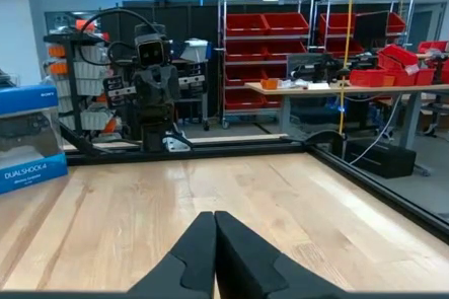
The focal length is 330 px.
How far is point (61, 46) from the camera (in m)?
2.54
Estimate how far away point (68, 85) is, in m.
2.59
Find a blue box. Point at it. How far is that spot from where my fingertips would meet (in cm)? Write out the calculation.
Where the fingertips would meet: pixel (210, 223), depth: about 10.9 cm
Blue box: pixel (6, 119), depth: about 58.0 cm
Ahead = object depth - fingertip depth = 58.0 - 10.9 = 47.1 cm
Right of the fingertips: about -31.8 cm
Down from the fingertips: about -10.5 cm
Distance = sqrt(ahead^2 + right^2 + down^2) = sqrt(47.1^2 + (-31.8)^2 + (-10.5)^2) = 57.8 cm
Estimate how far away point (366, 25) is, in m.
3.54
